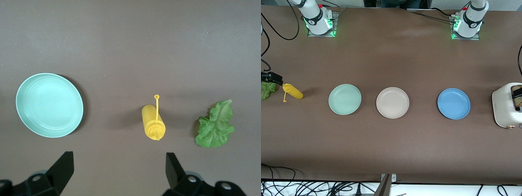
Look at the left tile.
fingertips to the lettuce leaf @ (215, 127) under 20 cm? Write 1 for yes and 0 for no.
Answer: 0
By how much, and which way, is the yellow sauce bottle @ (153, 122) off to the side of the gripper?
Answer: Looks like 6.1 cm to the right.
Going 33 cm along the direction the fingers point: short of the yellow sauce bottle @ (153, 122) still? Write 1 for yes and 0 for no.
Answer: 0
